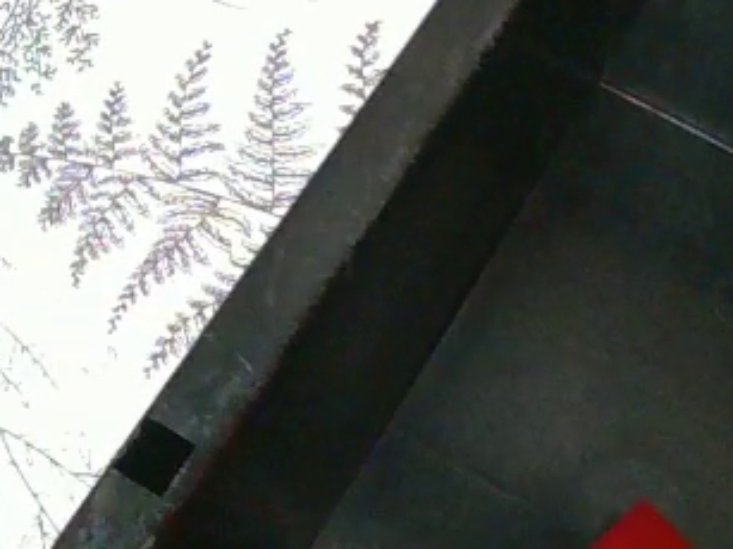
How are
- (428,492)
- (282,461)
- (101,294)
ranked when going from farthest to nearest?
1. (101,294)
2. (428,492)
3. (282,461)

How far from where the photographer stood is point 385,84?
118mm

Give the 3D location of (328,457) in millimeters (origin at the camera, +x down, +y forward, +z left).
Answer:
(29, 149, 6)

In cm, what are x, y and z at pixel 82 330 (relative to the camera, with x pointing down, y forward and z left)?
(1.2, 19.6, 5.7)

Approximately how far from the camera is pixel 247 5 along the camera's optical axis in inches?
8.62

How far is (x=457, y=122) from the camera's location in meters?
0.12

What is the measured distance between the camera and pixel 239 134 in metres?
0.21

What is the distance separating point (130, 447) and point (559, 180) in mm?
116

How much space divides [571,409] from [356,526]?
0.153ft

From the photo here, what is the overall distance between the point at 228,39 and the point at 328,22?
0.89 inches

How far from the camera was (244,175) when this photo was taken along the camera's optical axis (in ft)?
0.67

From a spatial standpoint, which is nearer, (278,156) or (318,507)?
(318,507)

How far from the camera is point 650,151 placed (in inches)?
7.57

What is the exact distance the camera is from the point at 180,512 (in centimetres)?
10.4

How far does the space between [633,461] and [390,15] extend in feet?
0.37

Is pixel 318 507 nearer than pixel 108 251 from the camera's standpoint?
Yes

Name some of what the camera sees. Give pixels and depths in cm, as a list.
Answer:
- black bin (349, 247): 11.1 cm

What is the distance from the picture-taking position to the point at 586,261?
0.19 meters
